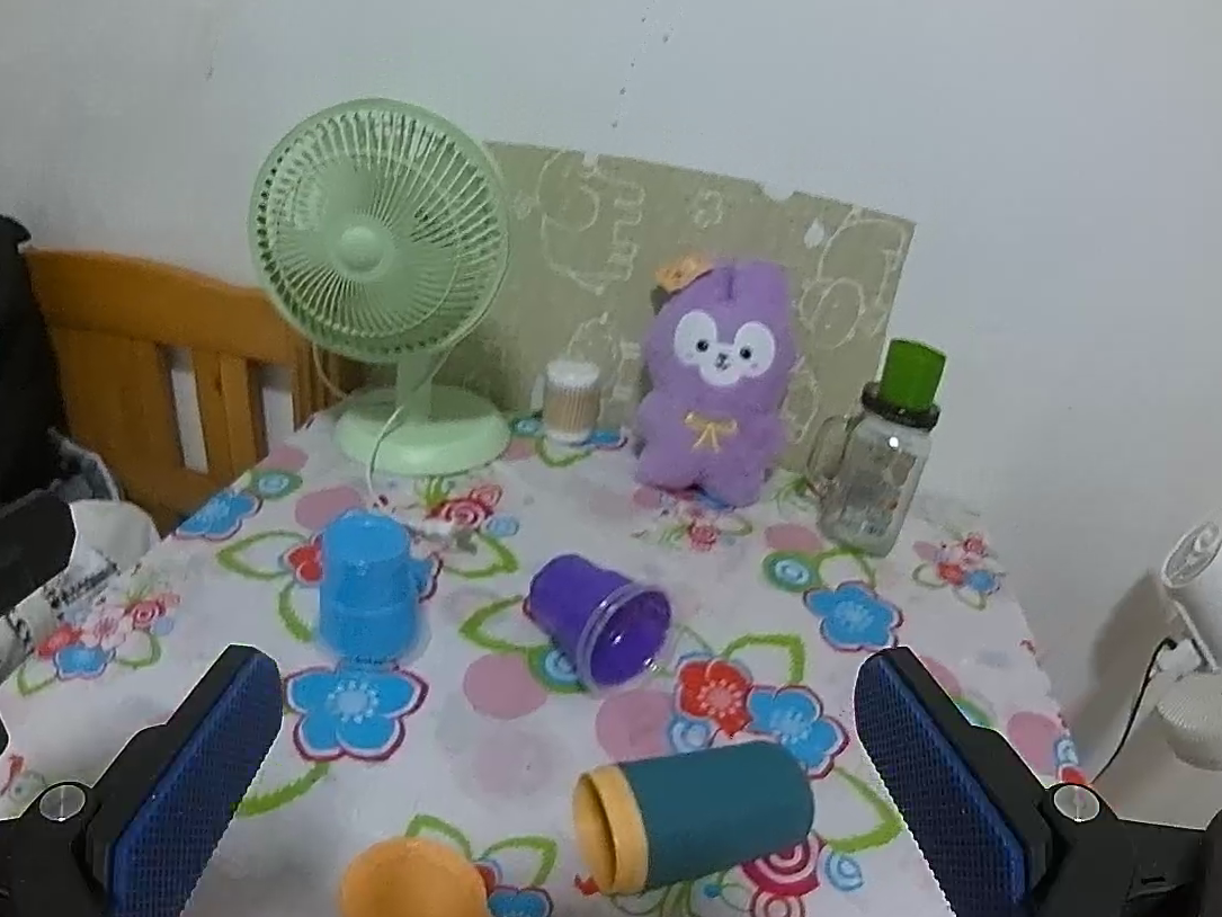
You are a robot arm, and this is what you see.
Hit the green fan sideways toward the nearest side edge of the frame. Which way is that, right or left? left
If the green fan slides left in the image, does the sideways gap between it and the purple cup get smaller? no
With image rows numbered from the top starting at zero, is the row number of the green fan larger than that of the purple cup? no
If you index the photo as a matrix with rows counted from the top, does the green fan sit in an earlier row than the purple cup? yes
